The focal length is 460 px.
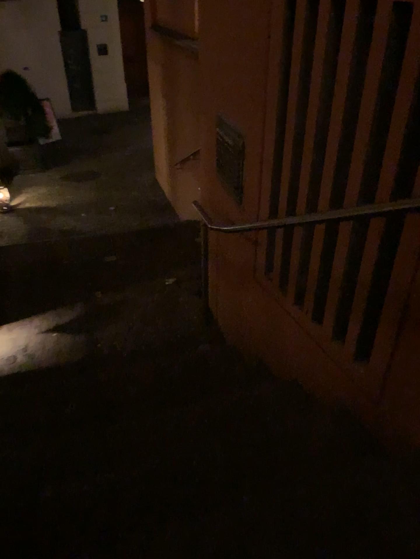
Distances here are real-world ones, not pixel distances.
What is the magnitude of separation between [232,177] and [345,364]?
1.15 metres

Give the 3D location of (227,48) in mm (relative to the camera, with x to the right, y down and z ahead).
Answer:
(89, -1086, 2223)

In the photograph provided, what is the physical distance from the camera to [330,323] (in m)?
1.79

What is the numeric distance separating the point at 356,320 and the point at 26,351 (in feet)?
7.52

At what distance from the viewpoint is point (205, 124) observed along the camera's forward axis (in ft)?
8.73

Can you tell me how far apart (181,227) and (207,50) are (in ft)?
8.16

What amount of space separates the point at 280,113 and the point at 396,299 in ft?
2.83

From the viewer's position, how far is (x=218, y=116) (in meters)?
2.51

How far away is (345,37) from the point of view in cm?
142

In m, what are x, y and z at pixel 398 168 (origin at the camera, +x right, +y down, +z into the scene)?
(0.53, -0.30, 1.29)

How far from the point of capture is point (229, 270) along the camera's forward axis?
2.62m

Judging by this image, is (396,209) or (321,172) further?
(321,172)

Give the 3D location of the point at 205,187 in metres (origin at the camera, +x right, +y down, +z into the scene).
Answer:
(-0.02, -0.52, 2.81)

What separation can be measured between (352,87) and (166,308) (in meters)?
2.38

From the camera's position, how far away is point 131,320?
133 inches

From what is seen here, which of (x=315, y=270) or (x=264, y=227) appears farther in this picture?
(x=264, y=227)

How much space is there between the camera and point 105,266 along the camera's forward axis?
4.09 m

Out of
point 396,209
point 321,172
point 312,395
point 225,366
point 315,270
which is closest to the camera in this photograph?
point 396,209

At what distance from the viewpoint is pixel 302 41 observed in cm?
163

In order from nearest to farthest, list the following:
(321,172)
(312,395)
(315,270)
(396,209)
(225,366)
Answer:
(396,209)
(321,172)
(315,270)
(312,395)
(225,366)

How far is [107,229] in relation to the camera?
4746 millimetres

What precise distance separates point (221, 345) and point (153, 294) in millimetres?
930
